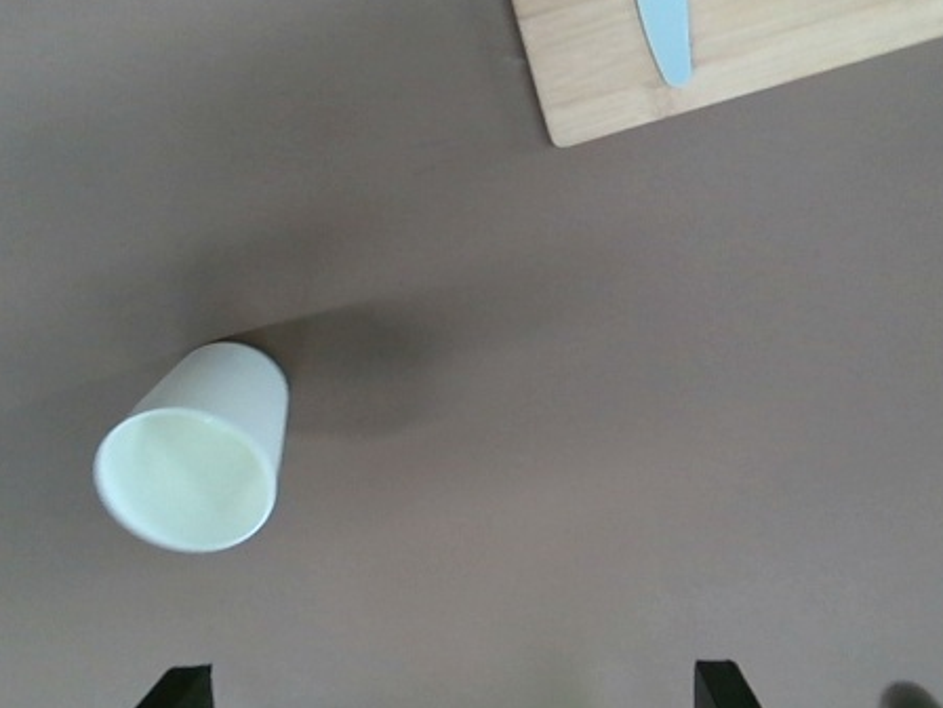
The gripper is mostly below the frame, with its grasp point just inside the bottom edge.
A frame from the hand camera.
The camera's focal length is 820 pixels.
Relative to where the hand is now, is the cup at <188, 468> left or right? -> Left
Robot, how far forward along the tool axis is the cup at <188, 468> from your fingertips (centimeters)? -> 23.7 centimeters
